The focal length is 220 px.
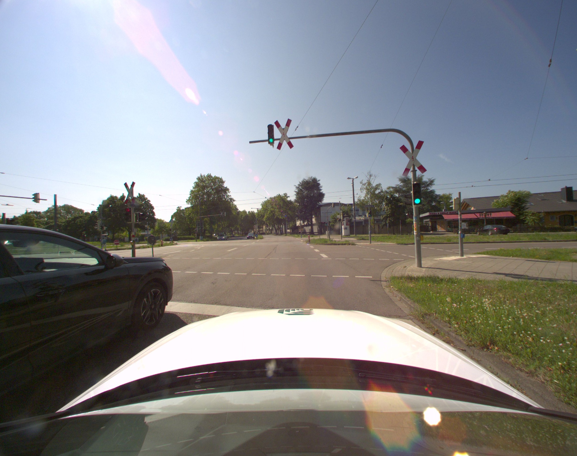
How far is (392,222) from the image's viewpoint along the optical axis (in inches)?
1647

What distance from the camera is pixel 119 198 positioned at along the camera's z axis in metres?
53.2

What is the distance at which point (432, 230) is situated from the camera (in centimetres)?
4404

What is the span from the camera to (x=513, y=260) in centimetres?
919

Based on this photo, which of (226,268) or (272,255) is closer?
(226,268)

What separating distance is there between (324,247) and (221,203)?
51.4 m

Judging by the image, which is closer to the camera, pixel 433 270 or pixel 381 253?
pixel 433 270

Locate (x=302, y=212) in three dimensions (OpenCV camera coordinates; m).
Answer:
(3.07, -4.03, 63.74)

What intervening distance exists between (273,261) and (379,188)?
41243 mm

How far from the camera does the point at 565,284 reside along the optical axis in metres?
4.50

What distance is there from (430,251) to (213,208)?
168ft

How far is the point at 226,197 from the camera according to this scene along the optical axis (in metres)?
63.3

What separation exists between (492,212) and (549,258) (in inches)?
1314

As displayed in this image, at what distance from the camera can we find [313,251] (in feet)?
47.8

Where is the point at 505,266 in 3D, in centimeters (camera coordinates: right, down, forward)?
(765, 142, 774)

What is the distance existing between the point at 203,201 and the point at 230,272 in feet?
183

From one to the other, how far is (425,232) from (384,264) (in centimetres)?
4045

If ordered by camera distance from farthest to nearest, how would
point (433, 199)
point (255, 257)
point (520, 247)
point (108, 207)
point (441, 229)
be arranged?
point (433, 199)
point (108, 207)
point (441, 229)
point (520, 247)
point (255, 257)

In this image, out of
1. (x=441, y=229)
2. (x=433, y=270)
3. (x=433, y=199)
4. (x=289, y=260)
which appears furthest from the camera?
(x=433, y=199)

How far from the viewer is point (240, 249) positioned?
18392 mm

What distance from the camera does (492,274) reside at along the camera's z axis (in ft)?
21.4

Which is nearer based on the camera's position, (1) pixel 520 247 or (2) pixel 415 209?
(1) pixel 520 247

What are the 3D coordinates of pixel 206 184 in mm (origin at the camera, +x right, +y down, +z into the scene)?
(-23379, -11410, 58793)
